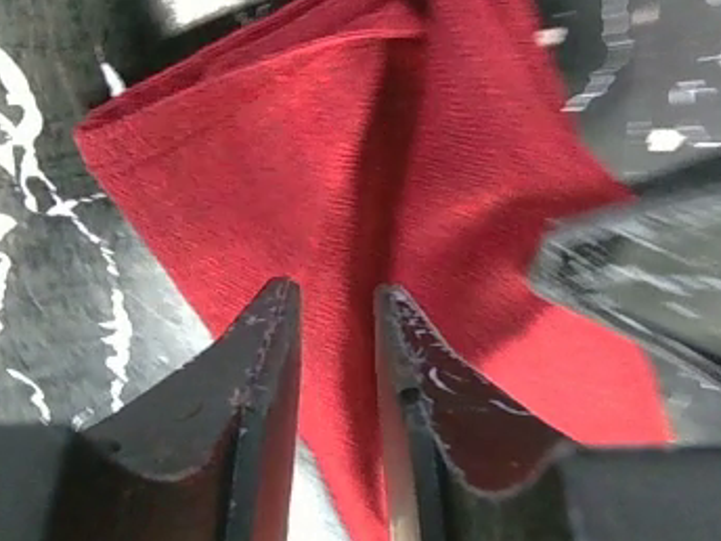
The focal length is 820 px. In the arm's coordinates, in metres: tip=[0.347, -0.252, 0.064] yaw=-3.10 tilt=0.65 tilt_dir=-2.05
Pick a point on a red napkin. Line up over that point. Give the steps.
Red napkin: at (376, 135)
Spot straight below the gripper: (305, 257)
Error right in the picture ≈ 0.017 m
Error up in the picture ≈ 0.023 m
Picture right, in the arm's axes = (cos(yaw), sin(yaw)) = (cos(-3.10), sin(-3.10)) = (-0.999, -0.042)
Picture up, in the arm's axes = (-sin(yaw), cos(yaw)) = (0.042, -0.999)
Move = error right × picture right + error up × picture up = 0.017 × (-0.999, -0.042) + 0.023 × (0.042, -0.999) = (-0.016, -0.024) m
Goal = tip + move = (0.347, -0.252) + (-0.016, -0.024) = (0.331, -0.276) m
Length of the move = √((-0.016)² + (-0.024)²) = 0.029 m
Lined up before moving (within 0.02 m)? 0.029 ≥ 0.02, so no
